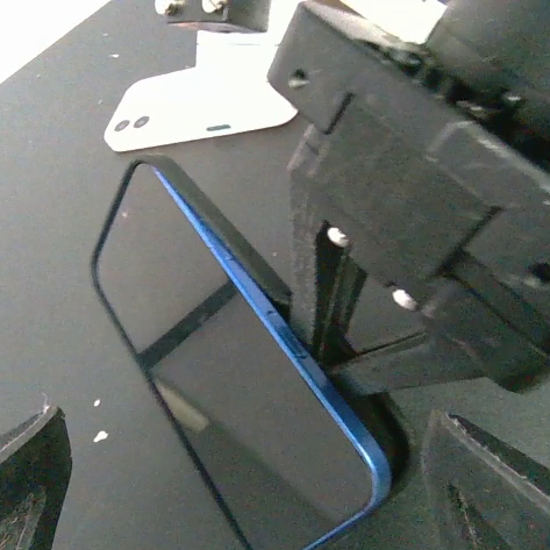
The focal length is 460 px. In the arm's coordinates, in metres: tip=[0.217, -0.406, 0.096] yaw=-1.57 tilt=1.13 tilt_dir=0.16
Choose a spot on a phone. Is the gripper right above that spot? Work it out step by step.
Phone: pixel (292, 465)
Going straight down, the gripper lands at: (305, 499)
Gap right in the picture ≈ -0.004 m
Gap up in the picture ≈ 0.010 m
Picture right, in the arm's axes = (cos(yaw), sin(yaw)) = (cos(-1.57), sin(-1.57)) = (0.001, -1.000)
Picture up, in the arm's axes = (-sin(yaw), cos(yaw)) = (1.000, 0.001)
Move = gap right × picture right + gap up × picture up = -0.004 × (0.001, -1.000) + 0.010 × (1.000, 0.001) = (0.010, 0.004) m
New position = tip + move = (0.217, -0.406) + (0.010, 0.004) = (0.227, -0.402) m
Length of the move = √(0.010² + 0.004²) = 0.011 m
Lined up (within 0.02 m)? 0.011 < 0.02, so yes
